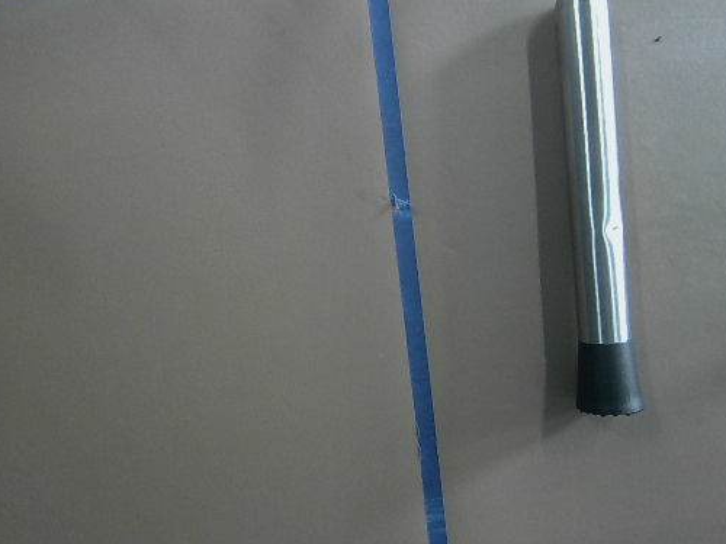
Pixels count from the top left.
Operator: The steel muddler near (x=594, y=195) and the spot at pixel (x=99, y=383): distance, in cm? Round it.
Robot: ~27 cm.
Operator: Compute the depth of the spot at pixel (x=543, y=164) in camera coordinates. Answer in cm. Round it.
Robot: ~34 cm.
Operator: Judge whether the spot at pixel (x=524, y=10) lies more than 18 cm away from the camera.
Robot: Yes.
Operator: Checking: how far is the steel muddler near (x=594, y=195) from my camera right now, in cm? Round it.
Robot: ~33 cm.
Operator: What is the distance between the camera and the spot at pixel (x=99, y=383), in cm? Round it.
Robot: ~35 cm.
Operator: i need the depth for the spot at pixel (x=424, y=337)
Answer in cm. Round it.
Robot: ~35 cm.
Operator: Find the depth of the spot at pixel (x=693, y=113). Answer in cm. Round it.
Robot: ~34 cm.
